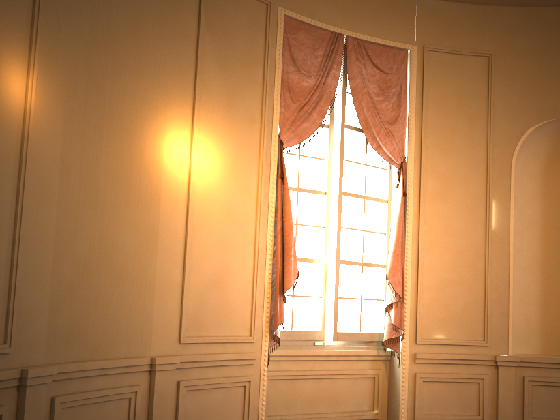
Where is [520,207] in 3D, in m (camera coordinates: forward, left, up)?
(5.87, -2.39, 0.03)

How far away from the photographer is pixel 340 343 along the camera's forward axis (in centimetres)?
537

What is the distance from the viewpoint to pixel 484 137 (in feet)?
18.7

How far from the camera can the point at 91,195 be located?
3.77 m

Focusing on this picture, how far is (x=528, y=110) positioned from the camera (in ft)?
18.7

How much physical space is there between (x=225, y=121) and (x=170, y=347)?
1.77 metres

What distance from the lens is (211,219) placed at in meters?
4.61

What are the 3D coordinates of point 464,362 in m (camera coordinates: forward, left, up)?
(5.35, -1.69, -1.39)

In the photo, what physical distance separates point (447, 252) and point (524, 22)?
93.9 inches

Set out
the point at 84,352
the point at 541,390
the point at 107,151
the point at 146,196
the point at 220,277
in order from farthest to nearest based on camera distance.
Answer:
the point at 541,390, the point at 220,277, the point at 146,196, the point at 107,151, the point at 84,352

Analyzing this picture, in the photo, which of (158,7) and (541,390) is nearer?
(158,7)

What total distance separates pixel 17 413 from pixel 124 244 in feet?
3.96

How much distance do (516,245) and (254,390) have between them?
2930 mm

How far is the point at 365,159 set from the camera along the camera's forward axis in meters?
5.66

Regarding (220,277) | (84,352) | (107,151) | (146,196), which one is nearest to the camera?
(84,352)

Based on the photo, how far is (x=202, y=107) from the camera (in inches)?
182

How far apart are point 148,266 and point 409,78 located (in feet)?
10.2

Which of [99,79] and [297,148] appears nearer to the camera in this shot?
[99,79]

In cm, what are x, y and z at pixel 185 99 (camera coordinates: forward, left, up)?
(452, 68, 79)

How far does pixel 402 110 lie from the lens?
222 inches

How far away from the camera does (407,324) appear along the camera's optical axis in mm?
5361

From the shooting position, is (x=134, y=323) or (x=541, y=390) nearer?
(x=134, y=323)

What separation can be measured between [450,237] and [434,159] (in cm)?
75
